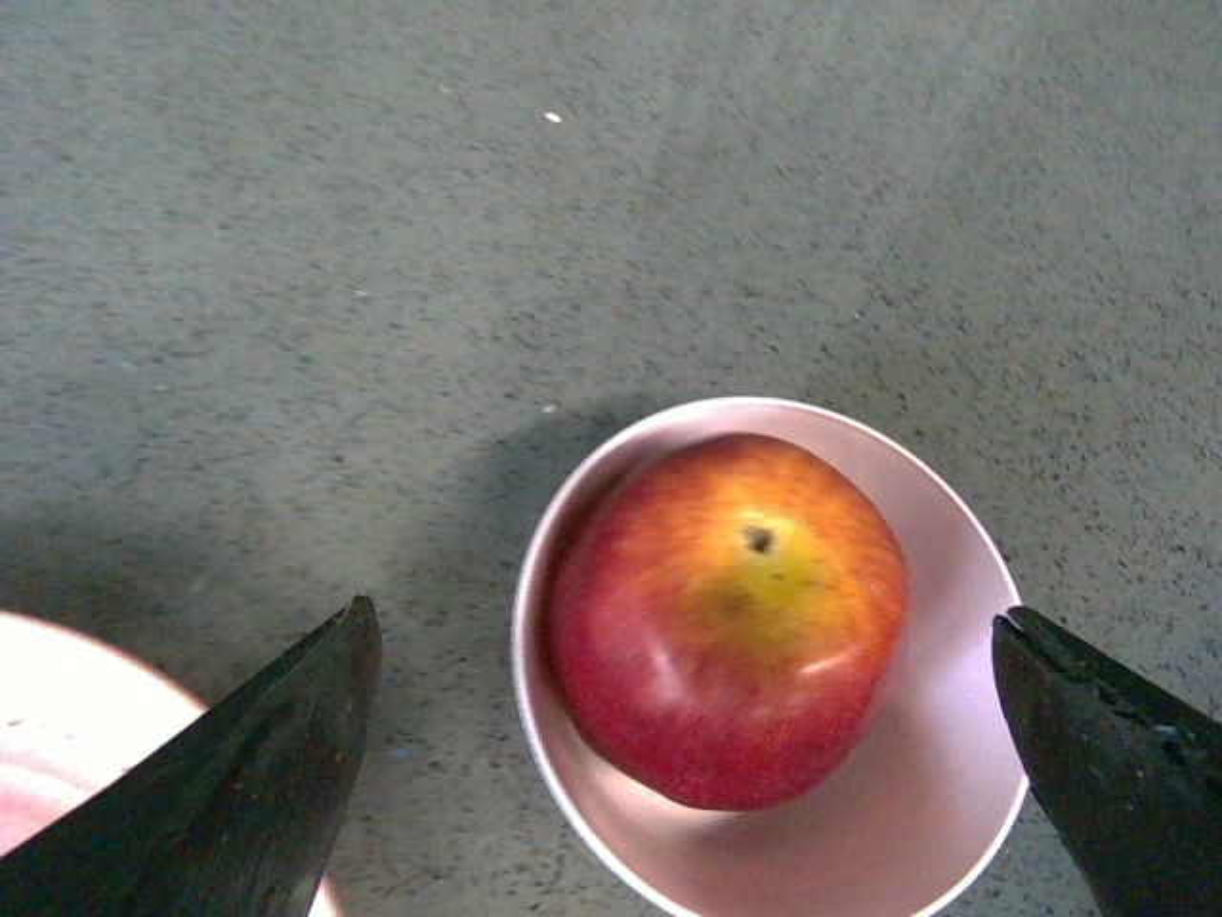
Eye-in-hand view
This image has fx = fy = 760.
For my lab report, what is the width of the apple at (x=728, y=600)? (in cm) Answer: Probably around 6.9 cm.
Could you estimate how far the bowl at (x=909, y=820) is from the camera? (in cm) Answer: Looks like 16.0 cm.
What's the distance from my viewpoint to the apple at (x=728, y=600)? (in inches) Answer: The apple at (x=728, y=600) sits about 5.6 in away.
